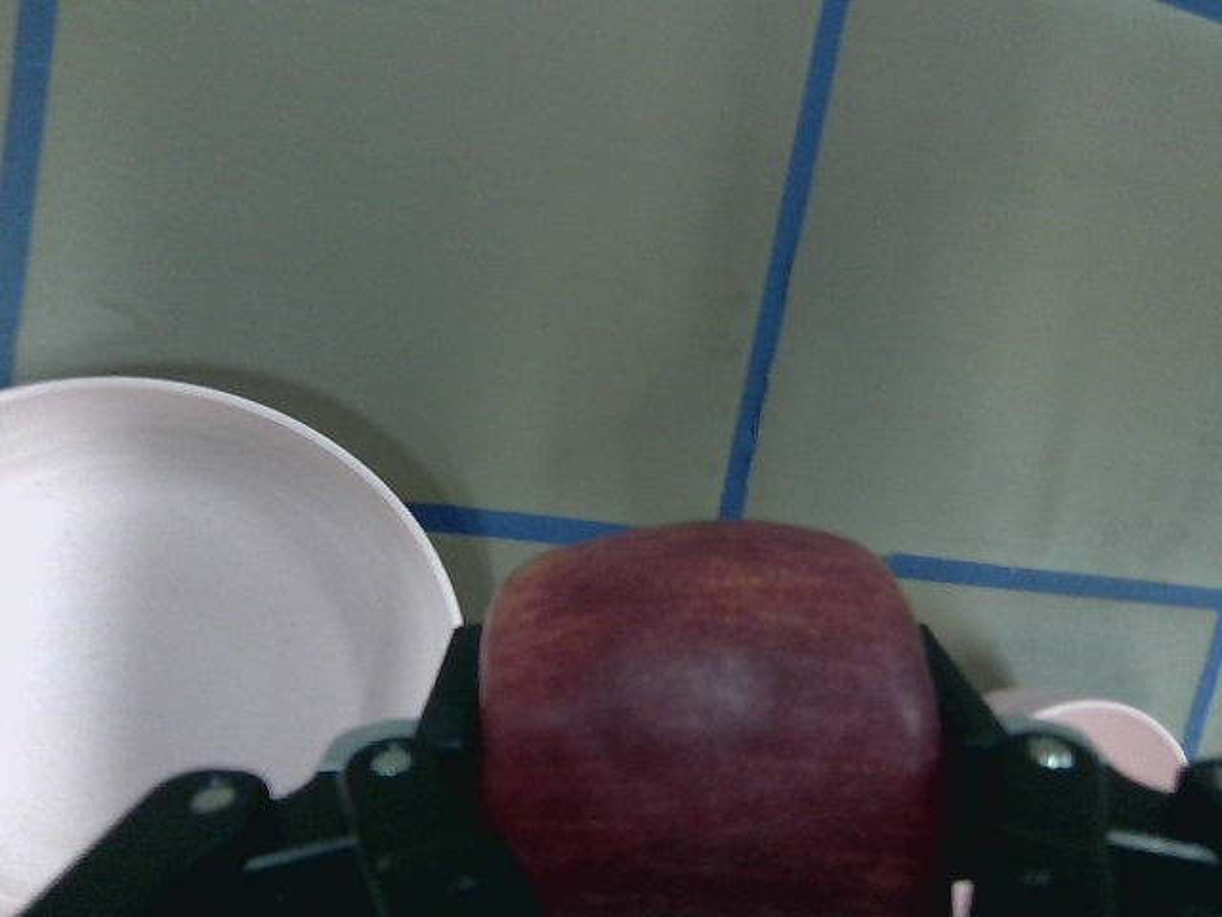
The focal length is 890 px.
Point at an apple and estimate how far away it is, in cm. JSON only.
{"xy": [711, 730], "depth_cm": 11.5}
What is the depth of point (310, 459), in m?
0.267
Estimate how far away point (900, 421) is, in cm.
33.9
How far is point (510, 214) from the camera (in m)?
0.293
